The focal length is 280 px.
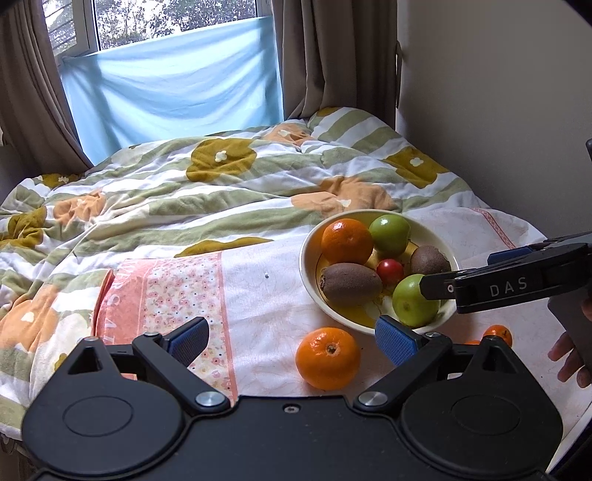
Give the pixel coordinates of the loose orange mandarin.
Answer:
[328, 358]

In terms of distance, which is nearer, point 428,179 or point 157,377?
point 157,377

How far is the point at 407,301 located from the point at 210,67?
144.8 centimetres

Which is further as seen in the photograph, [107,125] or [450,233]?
[107,125]

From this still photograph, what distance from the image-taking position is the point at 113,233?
2.348 ft

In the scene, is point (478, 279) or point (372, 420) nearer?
point (372, 420)

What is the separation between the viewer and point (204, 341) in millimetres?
134

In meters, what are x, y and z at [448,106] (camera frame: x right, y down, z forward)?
(0.680, -0.653, 0.928)

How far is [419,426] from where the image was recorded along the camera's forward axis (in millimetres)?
48

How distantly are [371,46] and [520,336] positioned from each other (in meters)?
1.403

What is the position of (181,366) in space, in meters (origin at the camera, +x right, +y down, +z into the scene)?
(-0.034, 0.034, 0.076)

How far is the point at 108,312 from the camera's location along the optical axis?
300mm

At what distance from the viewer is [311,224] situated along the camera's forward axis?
0.690 m

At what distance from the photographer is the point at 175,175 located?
0.891 metres

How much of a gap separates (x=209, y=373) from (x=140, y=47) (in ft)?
4.970

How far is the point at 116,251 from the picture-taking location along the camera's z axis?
68.8cm

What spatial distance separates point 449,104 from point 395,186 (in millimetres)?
591

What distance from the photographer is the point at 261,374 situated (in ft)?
0.837
